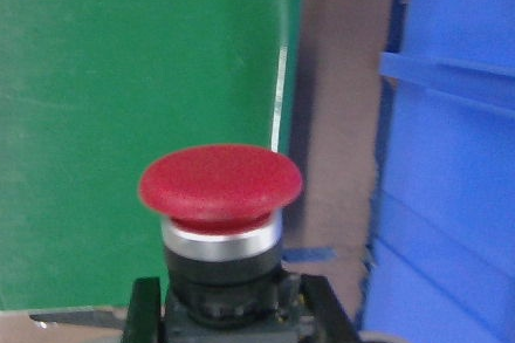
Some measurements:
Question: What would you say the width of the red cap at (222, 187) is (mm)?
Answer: The red cap at (222, 187): about 40 mm.

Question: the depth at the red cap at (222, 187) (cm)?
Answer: 13 cm, roughly.

